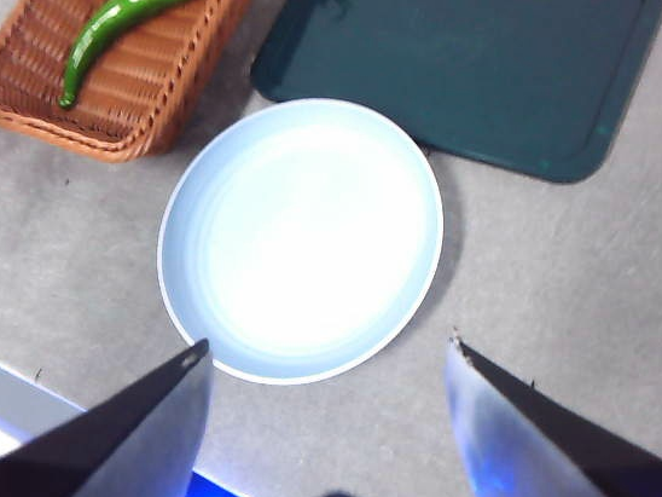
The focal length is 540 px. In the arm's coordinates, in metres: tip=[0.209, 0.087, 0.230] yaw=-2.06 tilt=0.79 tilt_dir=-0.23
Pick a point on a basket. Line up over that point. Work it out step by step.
Basket: pixel (139, 93)
Spot straight below the gripper: (421, 437)
Error right in the picture ≈ -0.217 m
Error up in the picture ≈ 0.272 m
Picture right, in the arm's axes = (cos(yaw), sin(yaw)) = (cos(-2.06), sin(-2.06)) = (-0.470, -0.883)
Picture up, in the arm's axes = (-sin(yaw), cos(yaw)) = (0.883, -0.470)
Move = error right × picture right + error up × picture up = -0.217 × (-0.470, -0.883) + 0.272 × (0.883, -0.470) = (0.342, 0.064) m
Target = tip + move = (0.209, 0.087) + (0.342, 0.064) = (0.551, 0.151) m
Length of the move = √(0.342² + 0.064²) = 0.348 m
Lined up to begin with (within 0.02 m)? 0.348 ≥ 0.02, so no
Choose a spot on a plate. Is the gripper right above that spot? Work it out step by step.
Plate: pixel (302, 231)
Spot straight below the gripper: (421, 437)
Error right in the picture ≈ -0.076 m
Error up in the picture ≈ 0.138 m
Picture right, in the arm's axes = (cos(yaw), sin(yaw)) = (cos(-2.06), sin(-2.06)) = (-0.470, -0.883)
Picture up, in the arm's axes = (-sin(yaw), cos(yaw)) = (0.883, -0.470)
Move = error right × picture right + error up × picture up = -0.076 × (-0.470, -0.883) + 0.138 × (0.883, -0.470) = (0.158, 0.002) m
Target = tip + move = (0.209, 0.087) + (0.158, 0.002) = (0.367, 0.089) m
Length of the move = √(0.158² + 0.002²) = 0.158 m
Lined up (within 0.02 m)? 0.158 ≥ 0.02, so no
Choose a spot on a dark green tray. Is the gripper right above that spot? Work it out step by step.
Dark green tray: pixel (506, 63)
Spot straight below the gripper: (421, 437)
Error right in the picture ≈ 0.073 m
Error up in the picture ≈ 0.243 m
Picture right, in the arm's axes = (cos(yaw), sin(yaw)) = (cos(-2.06), sin(-2.06)) = (-0.470, -0.883)
Picture up, in the arm's axes = (-sin(yaw), cos(yaw)) = (0.883, -0.470)
Move = error right × picture right + error up × picture up = 0.073 × (-0.470, -0.883) + 0.243 × (0.883, -0.470) = (0.180, -0.179) m
Target = tip + move = (0.209, 0.087) + (0.180, -0.179) = (0.389, -0.092) m
Length of the move = √(0.180² + (-0.179)²) = 0.254 m
Lined up (within 0.02 m)? 0.254 ≥ 0.02, so no
